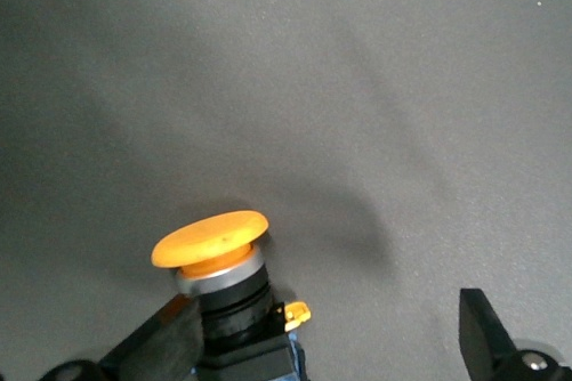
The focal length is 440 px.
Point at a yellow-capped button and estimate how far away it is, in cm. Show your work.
Location: (211, 244)
Endpoints: (154, 264), (267, 226)
Apparent size = sqrt((267 - 154)^2 + (264 - 226)^2) = 119 px
Physical size ≈ 3.9 cm
Depth = focal length * physical size / apparent size = 440 * 3.9 / 119 = 14.4 cm
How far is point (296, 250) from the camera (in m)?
0.177
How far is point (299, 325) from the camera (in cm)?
17.8
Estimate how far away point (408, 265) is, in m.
0.186
